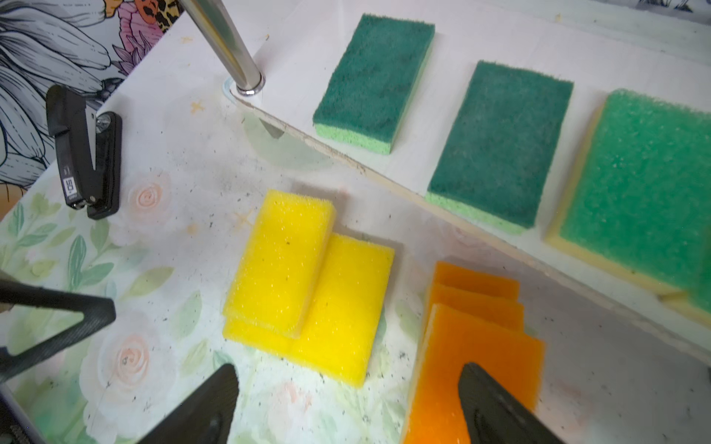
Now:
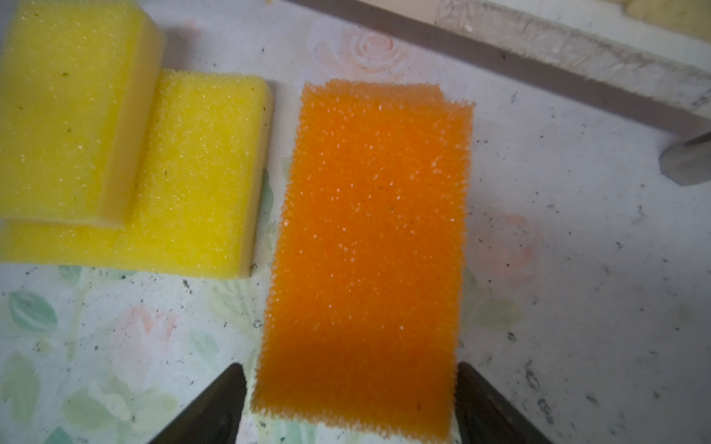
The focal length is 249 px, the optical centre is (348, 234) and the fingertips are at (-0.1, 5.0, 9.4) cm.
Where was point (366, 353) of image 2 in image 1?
out of view
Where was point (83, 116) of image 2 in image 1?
[295, 272]
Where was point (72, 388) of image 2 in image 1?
[242, 428]
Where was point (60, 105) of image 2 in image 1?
[283, 262]
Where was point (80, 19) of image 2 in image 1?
[302, 211]
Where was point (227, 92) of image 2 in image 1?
[371, 257]
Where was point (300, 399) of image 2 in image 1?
out of view
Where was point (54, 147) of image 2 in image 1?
[277, 286]
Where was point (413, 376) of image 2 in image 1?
out of view
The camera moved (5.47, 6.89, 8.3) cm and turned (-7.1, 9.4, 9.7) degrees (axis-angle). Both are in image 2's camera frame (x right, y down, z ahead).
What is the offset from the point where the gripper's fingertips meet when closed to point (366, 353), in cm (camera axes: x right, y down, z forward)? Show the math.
Same point in image 1: out of view, so can't triangulate
Depth by eye ≈ 8.3 cm
Right of the camera ≈ 0.6 cm
Down from the camera ≈ 3.7 cm
From the fingertips = (right, down, depth) − fingertips = (0.6, 3.7, 8.3) − (-0.1, 5.0, 9.4) = (0.7, -1.3, -1.1) cm
If I closed now, would that point be between the fingertips? maybe
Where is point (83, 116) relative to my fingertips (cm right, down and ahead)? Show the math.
Same point in image 1: (295, 272)
Lens distortion: small
Without the rotation = (295, 272) rotated by (7.1, -9.4, -9.7) degrees = (256, 254)
Disparity in x = 256 − 83 = 173 px
Pixels from centre = 256 − 348 = -92 px
Depth = (focal length × move right − pixels from centre × move ahead) ÷ disparity = (249 × 5.47 − (-92) × 8.3) ÷ 173 = (1362.03 − (-763.6)) ÷ 173 = 2125.63 ÷ 173 = 12.3 cm
Right of the camera ≈ -13.1 cm
Down from the camera ≈ -5.5 cm
From the fingertips = (right, down, depth) − fingertips = (-13.1, -5.5, 12.3) − (-0.1, 5.0, 9.4) = (-13.0, -10.5, 2.9) cm
If I closed now, would that point be between the fingertips? no
